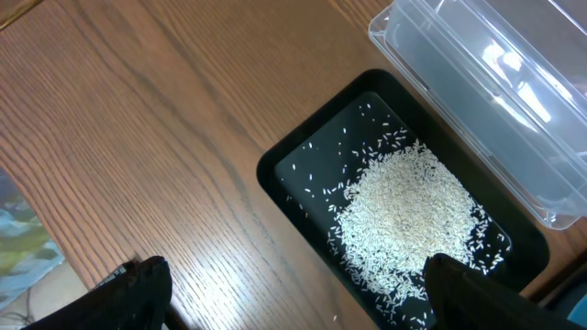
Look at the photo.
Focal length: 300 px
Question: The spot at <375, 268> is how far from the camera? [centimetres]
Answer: 33.2

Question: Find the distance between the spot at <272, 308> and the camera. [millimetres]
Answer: 331

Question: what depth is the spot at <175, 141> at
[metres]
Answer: 0.360

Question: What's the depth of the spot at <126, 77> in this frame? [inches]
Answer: 14.7

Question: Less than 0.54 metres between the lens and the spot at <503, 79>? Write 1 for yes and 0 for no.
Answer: 1

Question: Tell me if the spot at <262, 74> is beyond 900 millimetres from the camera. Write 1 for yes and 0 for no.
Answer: 0

